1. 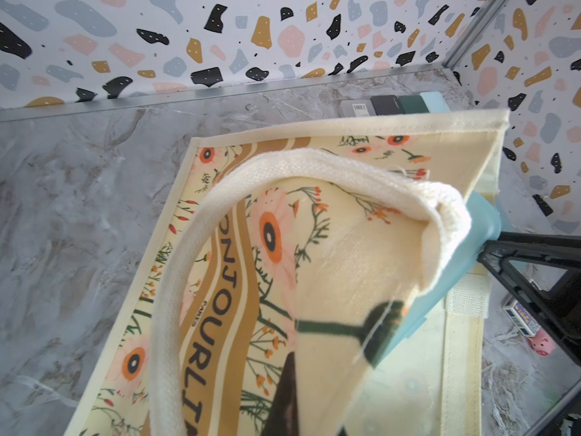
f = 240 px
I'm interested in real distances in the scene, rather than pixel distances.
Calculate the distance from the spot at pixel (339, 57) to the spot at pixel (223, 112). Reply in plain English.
That's roughly 0.298m.
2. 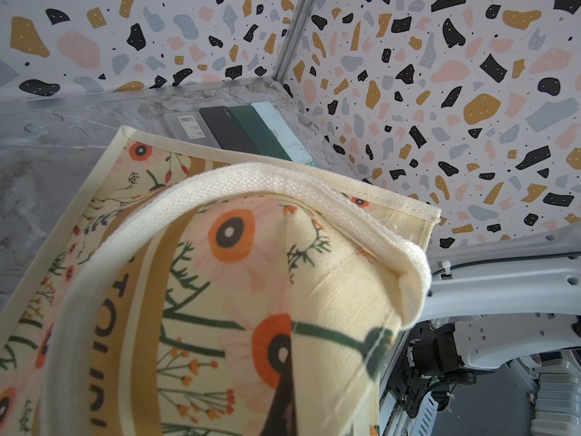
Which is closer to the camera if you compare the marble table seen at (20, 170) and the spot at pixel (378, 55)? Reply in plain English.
It's the marble table seen at (20, 170).
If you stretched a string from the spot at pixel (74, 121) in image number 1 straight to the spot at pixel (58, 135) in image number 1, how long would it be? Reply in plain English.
About 0.032m apart.
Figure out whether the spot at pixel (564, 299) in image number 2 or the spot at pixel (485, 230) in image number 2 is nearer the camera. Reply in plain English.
Looks like the spot at pixel (564, 299) in image number 2.
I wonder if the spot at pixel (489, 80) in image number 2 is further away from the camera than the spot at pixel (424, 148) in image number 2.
Nope
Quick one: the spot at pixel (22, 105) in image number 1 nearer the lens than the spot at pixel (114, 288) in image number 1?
Nope
